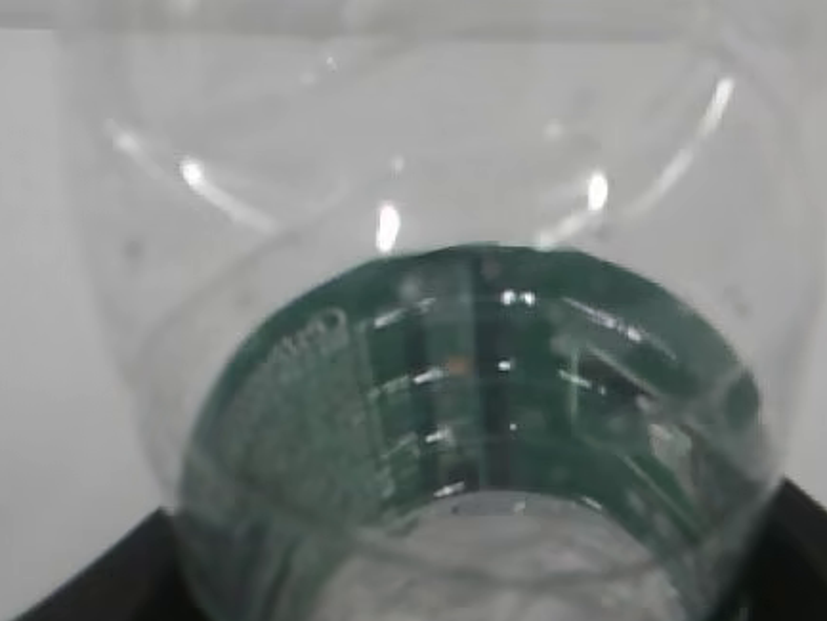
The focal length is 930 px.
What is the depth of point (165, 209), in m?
0.289
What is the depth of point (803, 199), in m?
0.265
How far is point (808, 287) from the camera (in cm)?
23.3
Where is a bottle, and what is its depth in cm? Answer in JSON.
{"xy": [575, 44], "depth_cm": 36.0}
